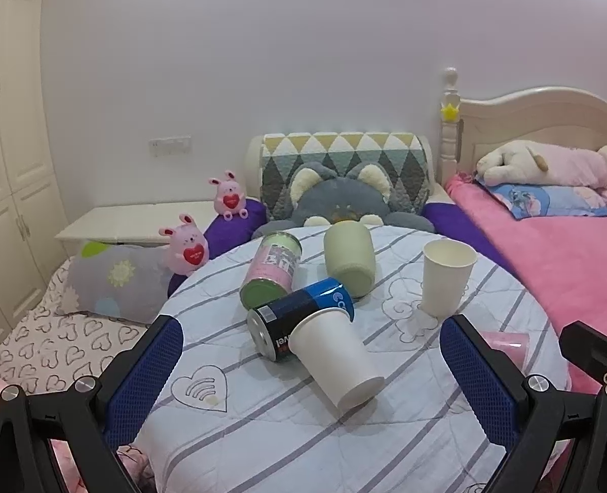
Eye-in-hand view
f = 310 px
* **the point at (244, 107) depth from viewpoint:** 122.6 cm
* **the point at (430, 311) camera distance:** 37.3 cm
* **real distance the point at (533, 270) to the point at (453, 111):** 74.0 cm
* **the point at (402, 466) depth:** 20.5 cm
